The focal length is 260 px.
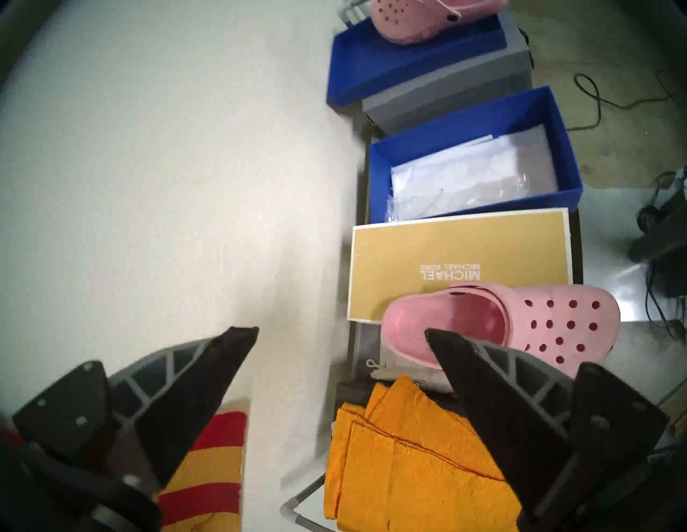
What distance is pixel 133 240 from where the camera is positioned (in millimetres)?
216

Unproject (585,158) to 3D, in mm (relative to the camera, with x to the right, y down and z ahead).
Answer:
(1141, -498, 1003)

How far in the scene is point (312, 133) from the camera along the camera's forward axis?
1.415 ft

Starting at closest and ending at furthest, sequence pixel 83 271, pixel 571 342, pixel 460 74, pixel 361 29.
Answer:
1. pixel 83 271
2. pixel 571 342
3. pixel 460 74
4. pixel 361 29

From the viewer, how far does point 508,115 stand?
0.37 m

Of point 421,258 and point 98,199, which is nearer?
point 98,199

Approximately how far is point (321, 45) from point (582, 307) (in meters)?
0.57

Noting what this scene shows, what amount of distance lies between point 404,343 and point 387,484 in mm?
168

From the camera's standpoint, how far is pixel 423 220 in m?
0.35

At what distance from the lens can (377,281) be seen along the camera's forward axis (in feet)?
1.22

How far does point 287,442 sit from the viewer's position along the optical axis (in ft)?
1.27

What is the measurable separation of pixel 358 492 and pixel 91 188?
0.43m

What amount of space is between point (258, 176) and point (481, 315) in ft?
1.06

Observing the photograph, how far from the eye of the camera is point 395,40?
385 millimetres

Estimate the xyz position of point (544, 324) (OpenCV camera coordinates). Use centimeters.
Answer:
(18.8, 5.6, 22.0)

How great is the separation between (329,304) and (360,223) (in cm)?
19.8

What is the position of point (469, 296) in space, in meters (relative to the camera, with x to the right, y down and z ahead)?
(0.142, 0.035, 0.283)

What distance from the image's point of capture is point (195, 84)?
254 mm

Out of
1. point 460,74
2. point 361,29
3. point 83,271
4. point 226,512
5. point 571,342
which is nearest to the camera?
point 83,271

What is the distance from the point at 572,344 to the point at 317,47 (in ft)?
1.92

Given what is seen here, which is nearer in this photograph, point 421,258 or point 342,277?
point 421,258

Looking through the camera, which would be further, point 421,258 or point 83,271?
point 421,258

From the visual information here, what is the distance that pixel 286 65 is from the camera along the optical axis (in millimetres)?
371
